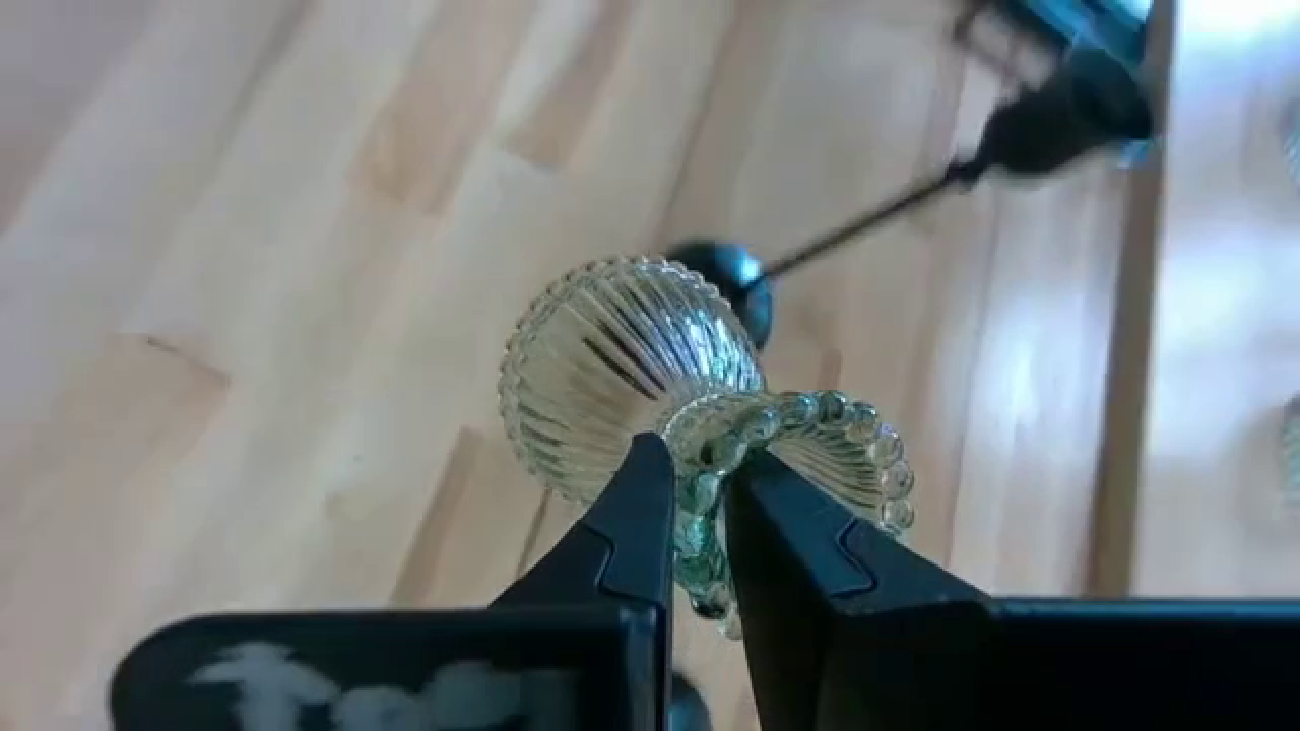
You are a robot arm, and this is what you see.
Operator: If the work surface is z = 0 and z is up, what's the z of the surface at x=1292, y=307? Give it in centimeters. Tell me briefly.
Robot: It's 14.6 centimetres up.
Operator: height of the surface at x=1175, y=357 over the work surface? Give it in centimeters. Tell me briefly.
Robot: Its height is 14.5 centimetres.
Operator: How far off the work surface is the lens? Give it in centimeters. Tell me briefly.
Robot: The camera is at 29.0 centimetres.
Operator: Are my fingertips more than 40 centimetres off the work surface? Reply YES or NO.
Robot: NO.
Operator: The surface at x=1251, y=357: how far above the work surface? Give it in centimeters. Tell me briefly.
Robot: It's 14.5 centimetres up.
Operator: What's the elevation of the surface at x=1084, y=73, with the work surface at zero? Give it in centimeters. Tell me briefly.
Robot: Its height is 19.8 centimetres.
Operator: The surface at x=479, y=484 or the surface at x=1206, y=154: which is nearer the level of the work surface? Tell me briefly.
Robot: The surface at x=479, y=484 is lower.
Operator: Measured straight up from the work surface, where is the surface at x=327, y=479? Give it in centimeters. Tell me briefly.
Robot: It's 0.0 centimetres up.
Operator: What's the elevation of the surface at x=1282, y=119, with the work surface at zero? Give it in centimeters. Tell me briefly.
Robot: Its height is 14.6 centimetres.
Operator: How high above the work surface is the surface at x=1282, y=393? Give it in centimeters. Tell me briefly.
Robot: Its height is 14.5 centimetres.
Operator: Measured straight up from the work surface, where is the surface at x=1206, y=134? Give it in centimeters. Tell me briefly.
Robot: Its height is 14.5 centimetres.
